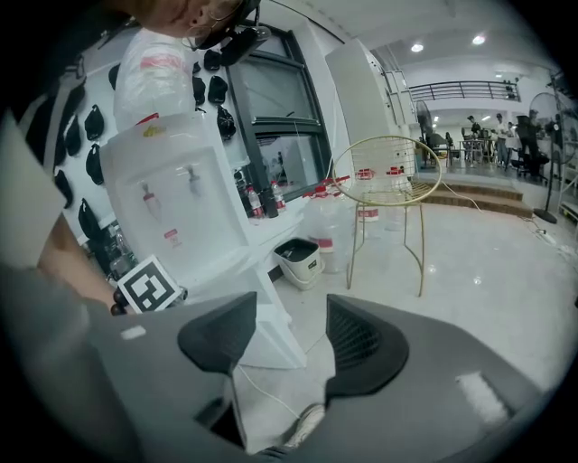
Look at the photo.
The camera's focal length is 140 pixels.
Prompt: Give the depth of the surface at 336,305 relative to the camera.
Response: about 9.3 centimeters

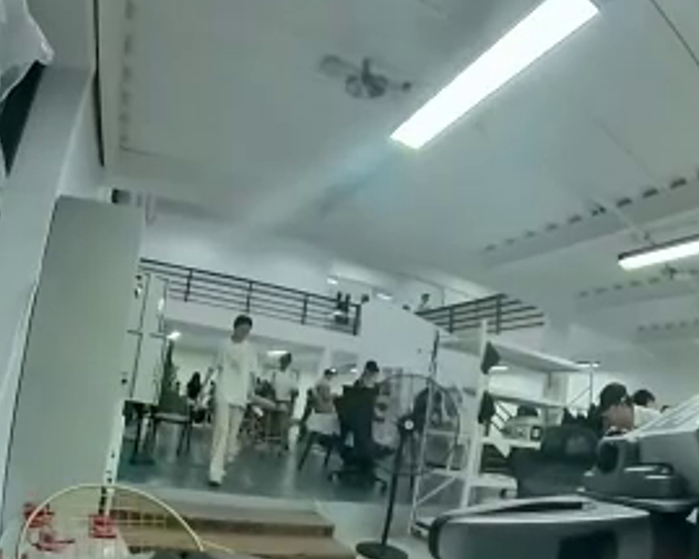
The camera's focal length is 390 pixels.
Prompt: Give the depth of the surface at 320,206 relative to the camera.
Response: about 379.5 centimeters

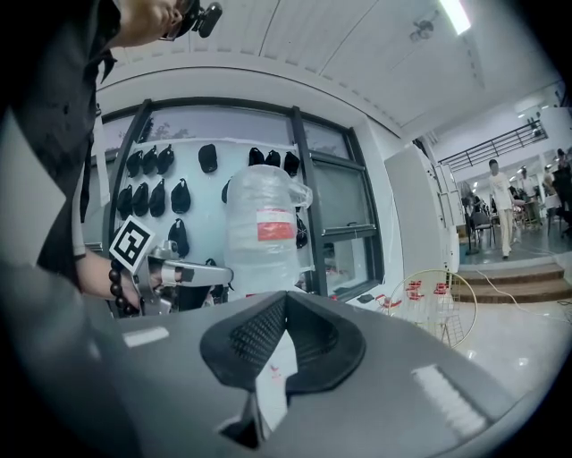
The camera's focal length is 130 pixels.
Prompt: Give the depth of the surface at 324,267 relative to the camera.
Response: about 110.5 centimeters

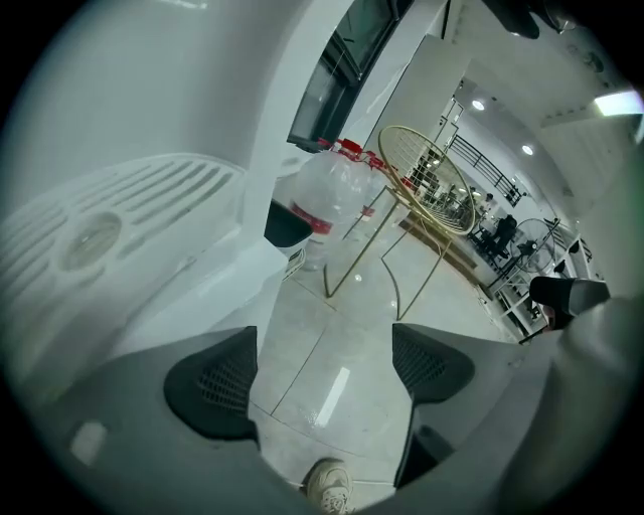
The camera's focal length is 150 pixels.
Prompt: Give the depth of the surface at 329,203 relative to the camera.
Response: about 47.6 centimeters

